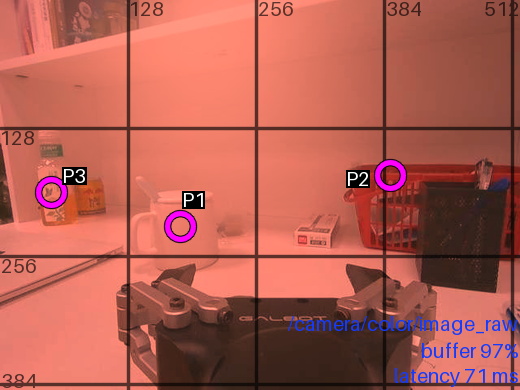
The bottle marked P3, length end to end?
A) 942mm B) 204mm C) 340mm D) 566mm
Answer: B) 204mm
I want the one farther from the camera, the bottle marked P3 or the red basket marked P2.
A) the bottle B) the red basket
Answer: A) the bottle
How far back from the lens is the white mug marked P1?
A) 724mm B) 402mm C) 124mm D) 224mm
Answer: B) 402mm
